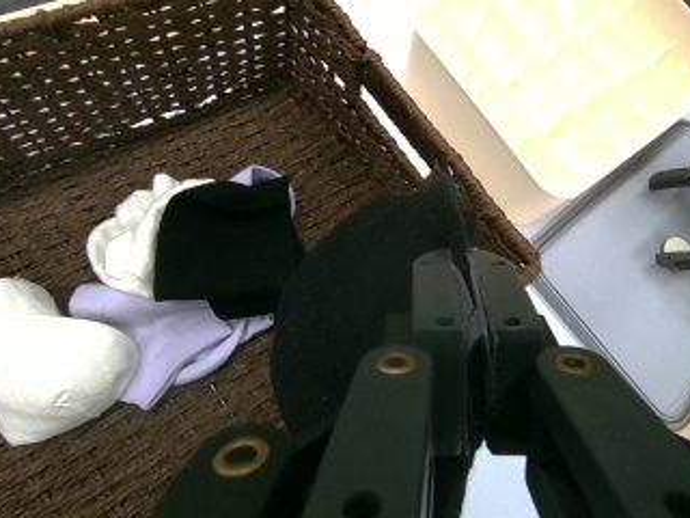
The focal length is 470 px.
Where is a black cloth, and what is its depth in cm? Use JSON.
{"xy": [227, 242], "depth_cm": 29.1}
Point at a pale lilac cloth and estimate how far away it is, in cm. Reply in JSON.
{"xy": [186, 339], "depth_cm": 30.1}
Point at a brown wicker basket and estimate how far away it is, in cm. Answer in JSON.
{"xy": [246, 74], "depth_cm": 37.1}
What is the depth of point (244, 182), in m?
0.317
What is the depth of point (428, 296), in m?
0.091
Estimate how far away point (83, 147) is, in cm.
33.4
